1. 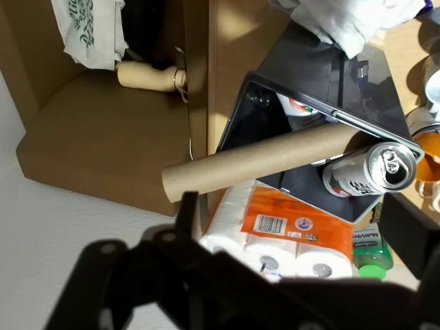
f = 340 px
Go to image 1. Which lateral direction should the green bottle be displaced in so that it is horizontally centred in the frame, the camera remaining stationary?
left
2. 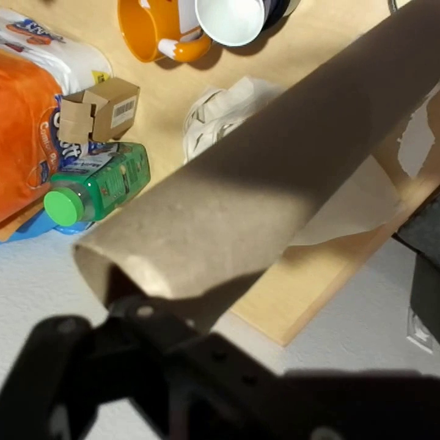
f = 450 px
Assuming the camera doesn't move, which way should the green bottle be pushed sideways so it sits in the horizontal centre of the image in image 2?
right
